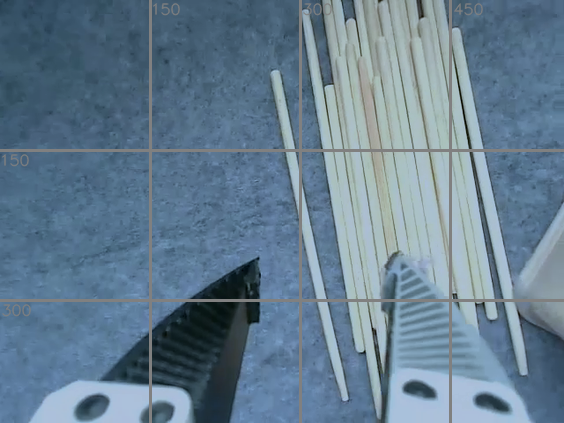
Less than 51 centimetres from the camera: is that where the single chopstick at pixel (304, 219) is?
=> yes
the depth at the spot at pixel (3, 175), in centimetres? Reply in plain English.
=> In this image, the depth of the spot at pixel (3, 175) is roughly 24.8 centimetres.
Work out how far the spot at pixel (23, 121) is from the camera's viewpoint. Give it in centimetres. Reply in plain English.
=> The depth of the spot at pixel (23, 121) is 24.2 centimetres.
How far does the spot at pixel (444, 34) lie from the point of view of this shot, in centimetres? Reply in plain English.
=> The spot at pixel (444, 34) has a depth from the camera of 20.5 centimetres.
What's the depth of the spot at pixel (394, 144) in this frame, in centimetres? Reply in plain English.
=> The range from the camera to the spot at pixel (394, 144) is 20.9 centimetres.
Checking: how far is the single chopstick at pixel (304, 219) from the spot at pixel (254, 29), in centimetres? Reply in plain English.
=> distance from the single chopstick at pixel (304, 219) to the spot at pixel (254, 29) is roughly 11.0 centimetres
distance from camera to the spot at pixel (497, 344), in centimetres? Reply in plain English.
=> By my estimate, the spot at pixel (497, 344) is 22.7 centimetres from the camera.
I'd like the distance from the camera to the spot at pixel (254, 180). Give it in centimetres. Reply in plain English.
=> In camera coordinates, the spot at pixel (254, 180) has a depth of 23.0 centimetres.
